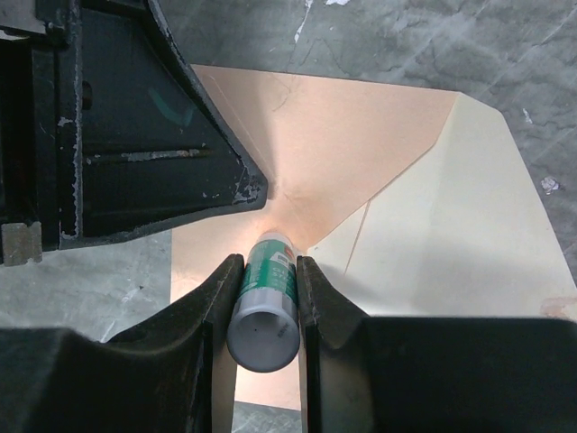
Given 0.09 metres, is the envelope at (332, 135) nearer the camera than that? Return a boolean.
false
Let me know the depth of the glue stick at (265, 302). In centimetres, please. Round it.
It's roughly 11 centimetres from the lens.
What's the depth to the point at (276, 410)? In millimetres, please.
It's roughly 204 millimetres from the lens.
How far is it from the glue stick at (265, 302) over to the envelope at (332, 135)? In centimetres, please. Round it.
I get 8 centimetres.
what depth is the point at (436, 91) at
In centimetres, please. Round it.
Estimated at 15 centimetres.
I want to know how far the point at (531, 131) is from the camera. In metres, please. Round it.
It's 0.15 metres away.
